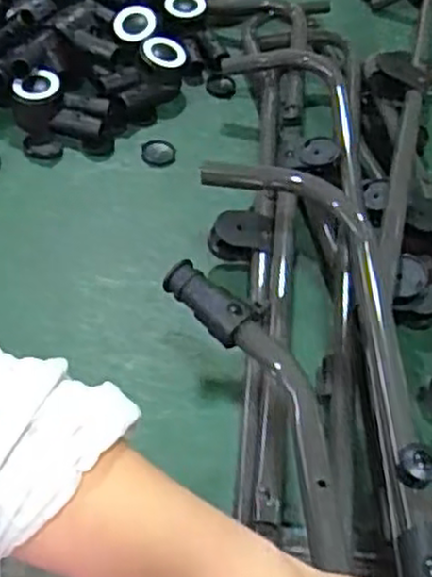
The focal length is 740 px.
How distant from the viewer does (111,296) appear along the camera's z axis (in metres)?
0.67

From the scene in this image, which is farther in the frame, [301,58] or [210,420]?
[301,58]

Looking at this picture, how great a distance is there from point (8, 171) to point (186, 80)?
243mm

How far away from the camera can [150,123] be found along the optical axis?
2.635 ft

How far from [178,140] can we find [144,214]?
12.3 centimetres

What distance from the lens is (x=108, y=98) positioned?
2.554 feet

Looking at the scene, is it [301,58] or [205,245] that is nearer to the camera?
[205,245]

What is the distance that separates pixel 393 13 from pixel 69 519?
0.86m

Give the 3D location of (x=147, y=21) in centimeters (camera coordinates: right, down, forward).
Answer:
(-7.9, -31.0, 82.0)

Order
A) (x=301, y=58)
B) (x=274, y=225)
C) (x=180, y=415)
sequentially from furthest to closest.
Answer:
(x=301, y=58) → (x=274, y=225) → (x=180, y=415)

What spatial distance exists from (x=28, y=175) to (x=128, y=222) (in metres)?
0.12

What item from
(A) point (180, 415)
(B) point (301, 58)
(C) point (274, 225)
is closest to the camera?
(A) point (180, 415)

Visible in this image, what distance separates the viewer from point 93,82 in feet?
2.58

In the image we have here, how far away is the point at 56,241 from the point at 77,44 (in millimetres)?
248

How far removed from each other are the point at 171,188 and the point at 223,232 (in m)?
0.12

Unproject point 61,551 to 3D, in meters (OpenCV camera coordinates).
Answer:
(-0.068, 0.113, 0.333)

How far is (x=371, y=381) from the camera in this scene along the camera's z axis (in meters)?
0.60

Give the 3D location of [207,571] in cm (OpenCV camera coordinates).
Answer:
(-0.5, 11.9, 32.9)

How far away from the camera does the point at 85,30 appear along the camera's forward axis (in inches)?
31.66

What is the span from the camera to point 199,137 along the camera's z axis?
2.638ft

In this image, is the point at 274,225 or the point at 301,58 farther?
the point at 301,58

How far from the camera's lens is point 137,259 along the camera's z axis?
0.69 m

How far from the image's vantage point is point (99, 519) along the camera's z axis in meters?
0.33
